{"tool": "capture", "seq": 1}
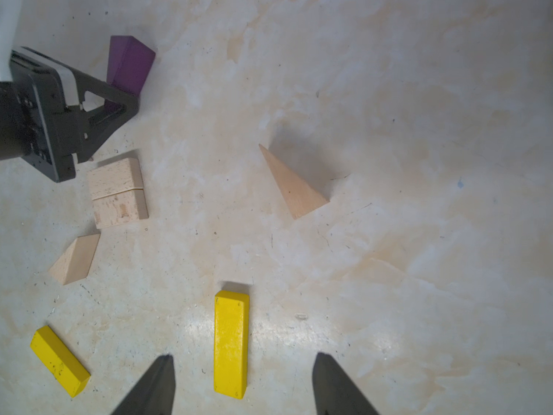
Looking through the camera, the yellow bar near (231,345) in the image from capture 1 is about 0.22 meters away.
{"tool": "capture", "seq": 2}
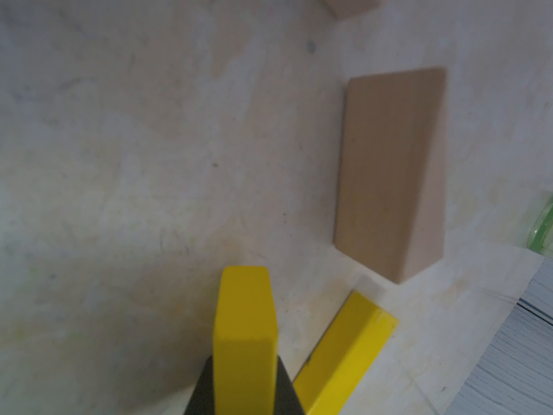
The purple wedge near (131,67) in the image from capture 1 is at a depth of 0.21 meters.
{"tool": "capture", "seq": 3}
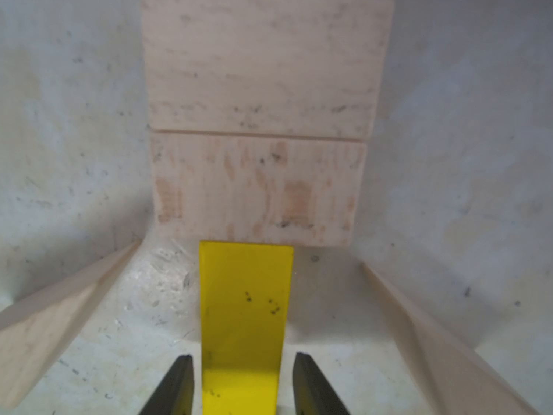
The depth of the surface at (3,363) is 0.06 meters.
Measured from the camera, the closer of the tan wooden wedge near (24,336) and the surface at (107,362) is the tan wooden wedge near (24,336).
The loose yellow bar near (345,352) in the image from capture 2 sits 0.12 meters from the camera.
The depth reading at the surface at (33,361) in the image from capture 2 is 0.05 meters.
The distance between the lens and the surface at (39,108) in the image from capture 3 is 0.07 meters.
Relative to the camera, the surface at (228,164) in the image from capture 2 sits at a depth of 0.07 meters.
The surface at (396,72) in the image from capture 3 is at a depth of 0.08 meters.
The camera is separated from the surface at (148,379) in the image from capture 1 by 0.07 meters.
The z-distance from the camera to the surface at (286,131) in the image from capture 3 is 0.06 meters.
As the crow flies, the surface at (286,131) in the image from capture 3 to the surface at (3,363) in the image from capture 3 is 0.11 meters.
